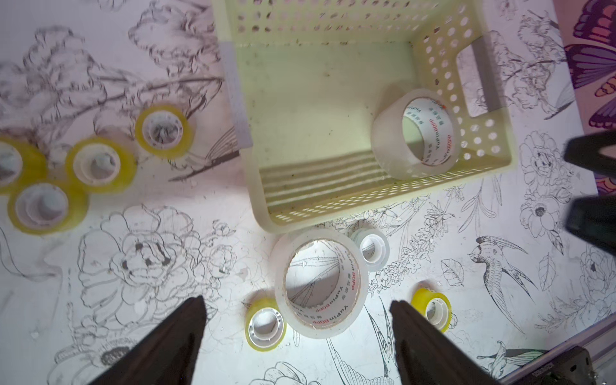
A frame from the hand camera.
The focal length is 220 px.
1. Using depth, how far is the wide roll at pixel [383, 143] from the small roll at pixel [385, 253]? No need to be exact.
Around 0.12 meters.
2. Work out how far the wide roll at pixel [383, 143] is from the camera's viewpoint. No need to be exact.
It's roughly 0.26 meters from the lens.
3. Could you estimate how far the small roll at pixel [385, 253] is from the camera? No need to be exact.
It's roughly 0.26 meters from the lens.
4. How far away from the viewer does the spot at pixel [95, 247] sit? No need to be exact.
About 0.20 meters.
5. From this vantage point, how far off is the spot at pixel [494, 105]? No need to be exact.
It's about 0.24 meters away.
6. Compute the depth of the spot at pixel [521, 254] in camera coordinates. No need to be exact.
Estimated at 0.34 meters.
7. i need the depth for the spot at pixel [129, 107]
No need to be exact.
Approximately 0.22 meters.
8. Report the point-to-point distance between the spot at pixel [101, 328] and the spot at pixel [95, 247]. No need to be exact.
Roughly 0.07 meters in a straight line.
